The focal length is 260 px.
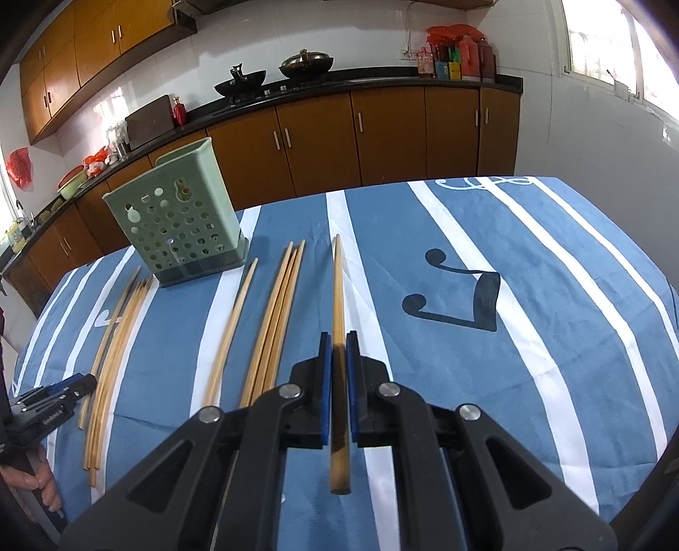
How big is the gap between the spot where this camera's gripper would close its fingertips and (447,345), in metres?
0.10

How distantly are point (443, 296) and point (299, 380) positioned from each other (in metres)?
0.17

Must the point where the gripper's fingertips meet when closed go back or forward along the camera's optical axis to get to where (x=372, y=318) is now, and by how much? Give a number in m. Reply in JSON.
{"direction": "forward", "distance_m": 0.083}

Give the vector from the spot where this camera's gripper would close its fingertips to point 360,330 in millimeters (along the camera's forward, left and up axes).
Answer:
(76, -17, -7)

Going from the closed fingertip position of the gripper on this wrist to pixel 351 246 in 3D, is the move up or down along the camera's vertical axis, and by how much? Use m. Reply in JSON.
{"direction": "up", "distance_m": 0.070}

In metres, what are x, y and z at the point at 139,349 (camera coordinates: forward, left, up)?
(0.215, 0.216, -0.079)

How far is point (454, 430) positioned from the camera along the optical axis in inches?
2.46

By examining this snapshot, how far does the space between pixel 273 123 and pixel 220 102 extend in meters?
0.69

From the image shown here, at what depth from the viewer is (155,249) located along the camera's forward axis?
250mm

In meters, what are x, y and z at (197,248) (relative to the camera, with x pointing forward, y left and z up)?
(0.263, 0.159, 0.032)

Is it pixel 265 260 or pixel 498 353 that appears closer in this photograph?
pixel 498 353

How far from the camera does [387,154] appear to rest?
1.34 meters

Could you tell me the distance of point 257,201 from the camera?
1.41 m

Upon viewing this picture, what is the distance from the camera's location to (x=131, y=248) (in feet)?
1.28

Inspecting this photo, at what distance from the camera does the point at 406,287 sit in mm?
233

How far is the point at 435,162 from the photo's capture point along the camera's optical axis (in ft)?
4.61

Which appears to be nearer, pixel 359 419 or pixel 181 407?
pixel 359 419

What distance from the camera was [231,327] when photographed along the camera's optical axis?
0.22 meters

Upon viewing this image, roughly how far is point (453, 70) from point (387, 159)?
939 mm

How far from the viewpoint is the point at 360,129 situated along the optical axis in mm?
1226

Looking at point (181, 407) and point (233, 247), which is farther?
point (233, 247)

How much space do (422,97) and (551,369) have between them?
4.823 ft

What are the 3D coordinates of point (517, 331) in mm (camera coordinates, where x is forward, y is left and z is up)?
(177, -149, -46)

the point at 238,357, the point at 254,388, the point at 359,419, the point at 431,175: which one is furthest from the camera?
the point at 431,175

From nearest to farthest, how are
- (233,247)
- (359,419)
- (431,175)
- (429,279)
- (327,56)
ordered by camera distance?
(359,419) < (429,279) < (233,247) < (327,56) < (431,175)

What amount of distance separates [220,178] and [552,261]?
0.39 m

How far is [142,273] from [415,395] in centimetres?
41.1
